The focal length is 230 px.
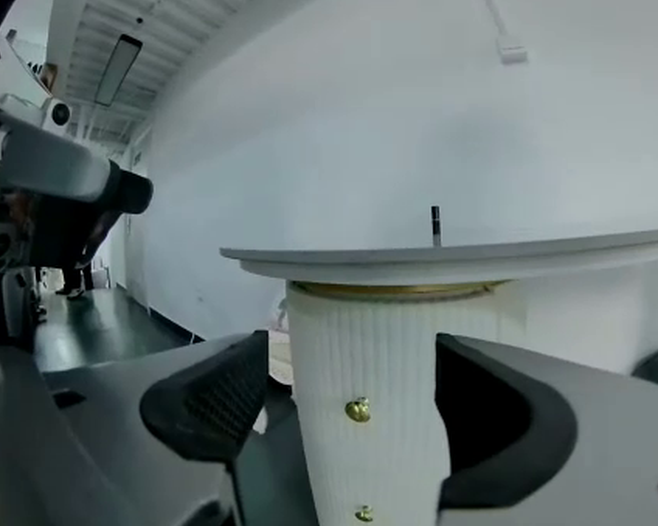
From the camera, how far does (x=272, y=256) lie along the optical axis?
16.1cm

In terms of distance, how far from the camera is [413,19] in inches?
21.72

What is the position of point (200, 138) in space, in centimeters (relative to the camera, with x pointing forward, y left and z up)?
(134.3, 89.0, 80.4)

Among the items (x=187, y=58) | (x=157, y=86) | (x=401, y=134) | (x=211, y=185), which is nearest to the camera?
(x=401, y=134)

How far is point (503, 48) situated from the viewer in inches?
15.95

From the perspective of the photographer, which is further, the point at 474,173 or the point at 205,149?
the point at 205,149

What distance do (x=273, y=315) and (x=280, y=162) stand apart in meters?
0.642

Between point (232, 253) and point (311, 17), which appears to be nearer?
point (232, 253)

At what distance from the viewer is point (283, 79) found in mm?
913

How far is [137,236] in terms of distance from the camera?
2209 mm

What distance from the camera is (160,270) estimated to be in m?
1.810

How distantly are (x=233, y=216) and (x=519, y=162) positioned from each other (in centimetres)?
123.5

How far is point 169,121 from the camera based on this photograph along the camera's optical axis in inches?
66.22

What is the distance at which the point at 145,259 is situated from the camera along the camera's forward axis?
2067mm

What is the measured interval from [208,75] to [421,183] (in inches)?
70.23

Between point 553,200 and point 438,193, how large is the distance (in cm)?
33.3

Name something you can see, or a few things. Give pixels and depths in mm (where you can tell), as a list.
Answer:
- ribbed white pedestal (328,349)
- wall (311,101): 838 mm

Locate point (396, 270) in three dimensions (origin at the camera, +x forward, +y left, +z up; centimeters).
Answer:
(13.2, -3.9, -0.5)
